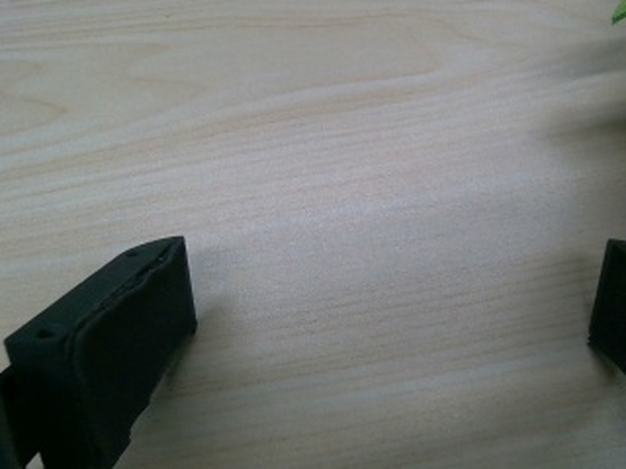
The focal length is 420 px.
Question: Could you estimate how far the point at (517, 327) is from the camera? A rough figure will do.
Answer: 10 cm or so.

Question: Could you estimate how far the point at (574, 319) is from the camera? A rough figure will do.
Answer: 10 cm or so.

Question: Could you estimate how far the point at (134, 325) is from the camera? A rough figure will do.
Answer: 7 cm or so.

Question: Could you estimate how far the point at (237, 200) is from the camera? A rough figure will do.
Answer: 12 cm or so.

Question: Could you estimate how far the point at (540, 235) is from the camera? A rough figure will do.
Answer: 11 cm or so.

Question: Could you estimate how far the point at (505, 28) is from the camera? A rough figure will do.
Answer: 14 cm or so.

